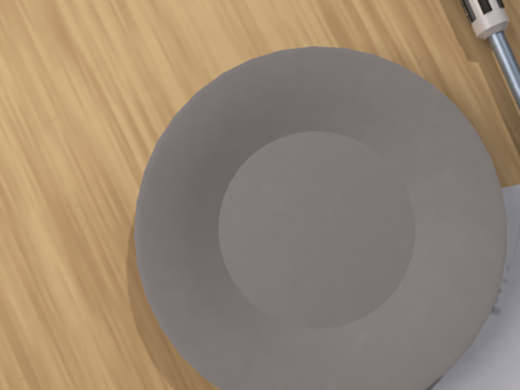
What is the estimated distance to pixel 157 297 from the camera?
0.787 feet

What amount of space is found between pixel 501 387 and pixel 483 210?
0.289 feet

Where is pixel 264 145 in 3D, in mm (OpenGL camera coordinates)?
(2, 25, -262)

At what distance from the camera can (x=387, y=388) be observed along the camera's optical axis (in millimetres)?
238

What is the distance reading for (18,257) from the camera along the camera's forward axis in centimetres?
26.2

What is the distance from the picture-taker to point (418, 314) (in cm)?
24.9

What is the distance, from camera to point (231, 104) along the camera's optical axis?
0.25m

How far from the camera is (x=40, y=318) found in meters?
0.26

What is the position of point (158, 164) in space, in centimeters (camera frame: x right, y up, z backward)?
(-4.7, 1.4, -24.5)

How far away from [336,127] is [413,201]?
5.3cm

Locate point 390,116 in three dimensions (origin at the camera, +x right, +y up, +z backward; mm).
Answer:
(63, 38, -256)

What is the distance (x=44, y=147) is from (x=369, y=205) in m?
0.17

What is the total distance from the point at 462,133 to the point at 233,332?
143 millimetres

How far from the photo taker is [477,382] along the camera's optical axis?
10.08 inches

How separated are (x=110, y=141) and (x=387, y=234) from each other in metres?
0.15

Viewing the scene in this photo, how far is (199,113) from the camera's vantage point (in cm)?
24.9

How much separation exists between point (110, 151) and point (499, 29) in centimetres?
20.2

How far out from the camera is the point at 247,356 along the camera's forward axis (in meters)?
0.24
